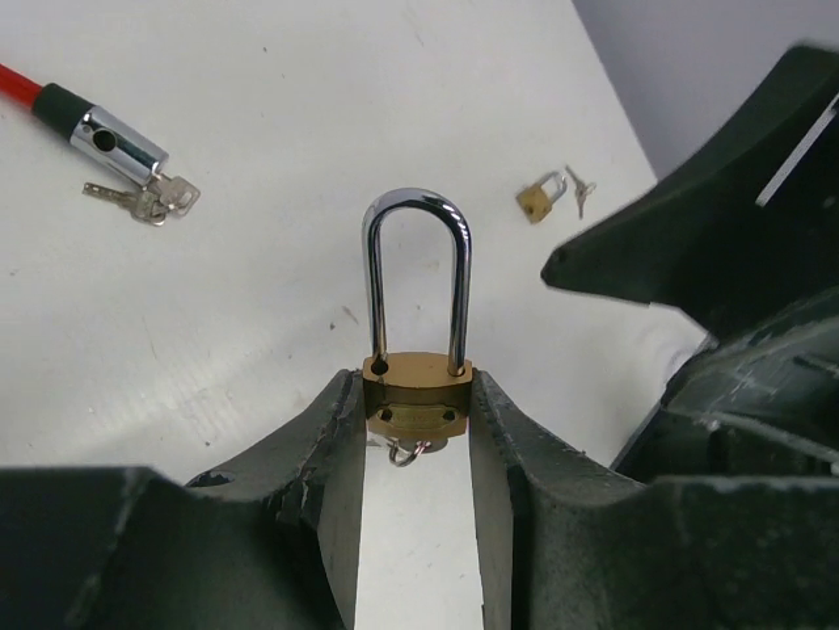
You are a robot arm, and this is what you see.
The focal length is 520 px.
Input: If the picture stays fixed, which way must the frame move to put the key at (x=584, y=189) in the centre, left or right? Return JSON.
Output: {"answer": "right"}
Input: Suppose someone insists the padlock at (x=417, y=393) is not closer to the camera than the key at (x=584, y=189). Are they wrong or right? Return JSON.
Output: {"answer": "wrong"}
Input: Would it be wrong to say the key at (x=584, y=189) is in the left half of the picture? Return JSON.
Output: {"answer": "yes"}
